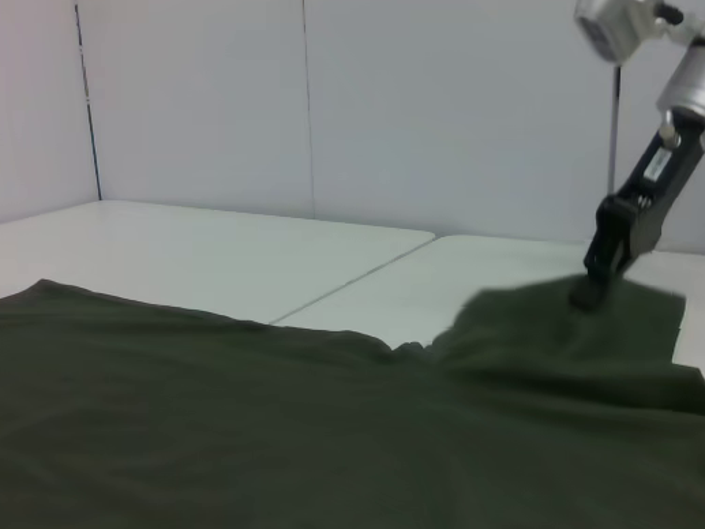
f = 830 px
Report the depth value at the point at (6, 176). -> about 44.1 inches
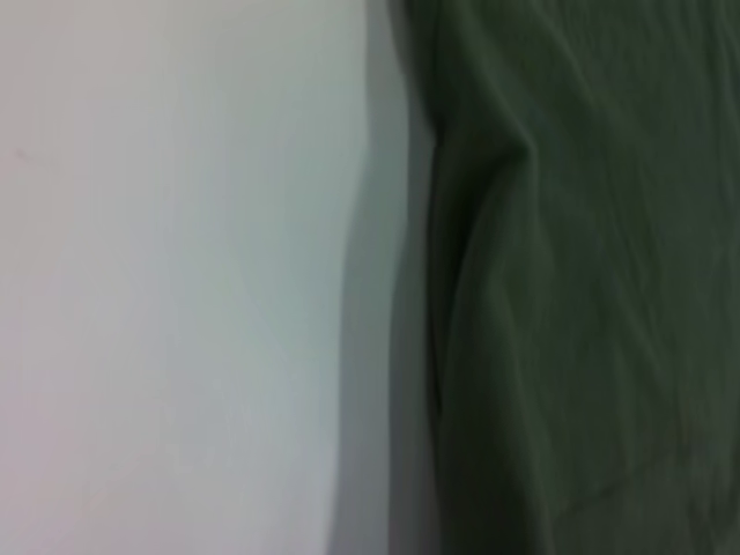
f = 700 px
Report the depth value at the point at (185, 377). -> about 6.1 inches
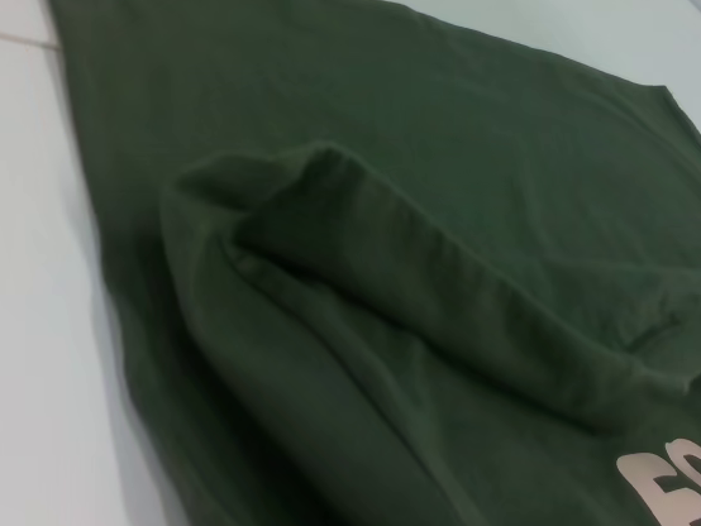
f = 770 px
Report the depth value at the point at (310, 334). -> about 9.6 inches
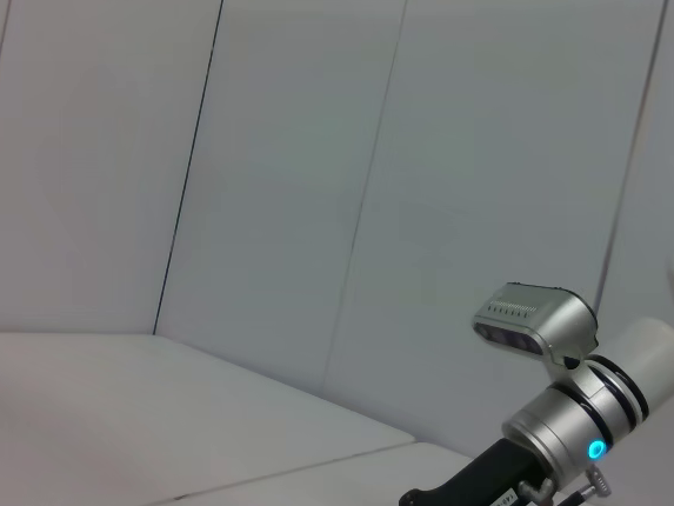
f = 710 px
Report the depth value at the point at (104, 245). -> about 47.4 inches
